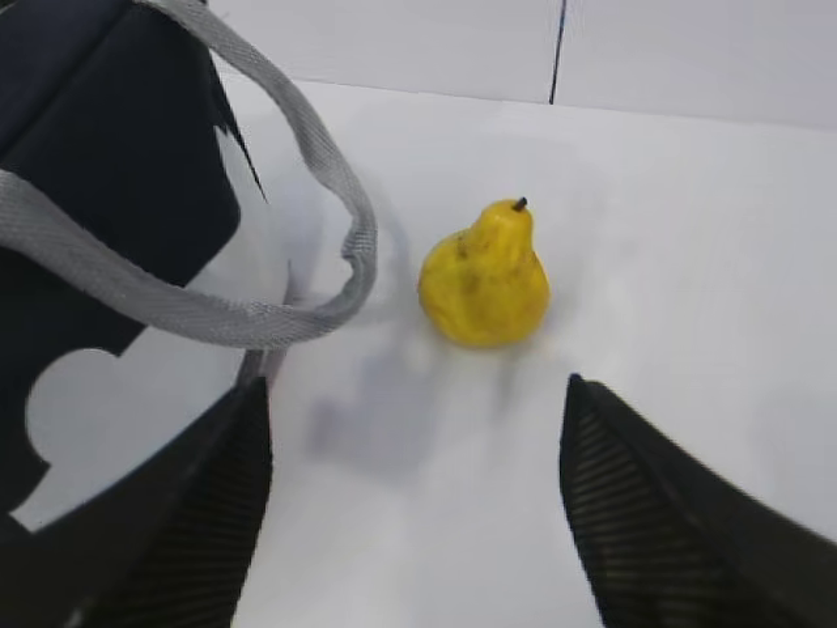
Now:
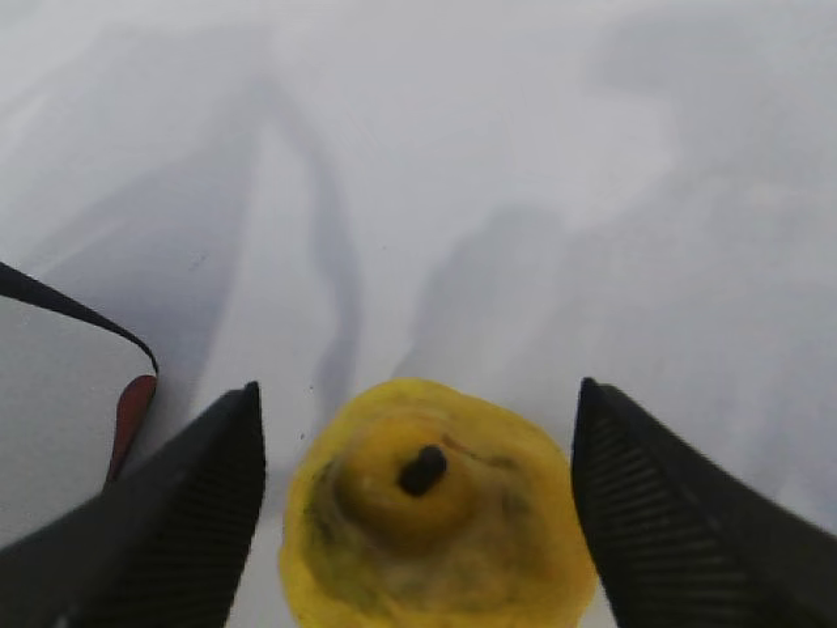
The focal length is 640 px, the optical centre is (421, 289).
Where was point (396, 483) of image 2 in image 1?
[512, 208]
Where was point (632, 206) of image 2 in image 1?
[535, 202]
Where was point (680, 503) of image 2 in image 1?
on the gripper
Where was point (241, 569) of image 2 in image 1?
on the gripper
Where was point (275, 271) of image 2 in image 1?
[348, 226]
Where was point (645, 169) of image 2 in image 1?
[539, 189]
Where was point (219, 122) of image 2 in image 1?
[287, 159]
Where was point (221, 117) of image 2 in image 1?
[288, 157]
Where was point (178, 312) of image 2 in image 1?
[287, 245]
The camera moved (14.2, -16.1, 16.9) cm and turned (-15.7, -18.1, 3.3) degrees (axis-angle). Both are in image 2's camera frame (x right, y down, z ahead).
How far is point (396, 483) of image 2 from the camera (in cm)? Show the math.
In image 1: (512, 208)
Lens distortion: small
Without the rotation = (512, 208) rotated by (15.7, 18.1, -3.3) degrees = (743, -16)
Parallax in y = -16 - 483 = -499 px
Pixels from centre = -16 - 289 = -305 px
Depth = (focal length × move down - pixels from centre × move ahead) / parallax = (640 × (-16.1) - (-305) × 16.9) / (-499) = (-10304 - (-5154.5)) / (-499) = -5149.5 / (-499) = 10.3 cm
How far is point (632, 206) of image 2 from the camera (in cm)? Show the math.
In image 1: (535, 202)
Lens distortion: small
Without the rotation = (535, 202) rotated by (15.7, 18.1, -3.3) degrees = (774, -28)
Parallax in y = -28 - 206 = -234 px
Pixels from centre = -28 - 289 = -317 px
Depth = (focal length × move down - pixels from centre × move ahead) / parallax = (640 × (-16.1) - (-317) × 16.9) / (-234) = (-10304 - (-5357.3)) / (-234) = -4946.7 / (-234) = 21.1 cm
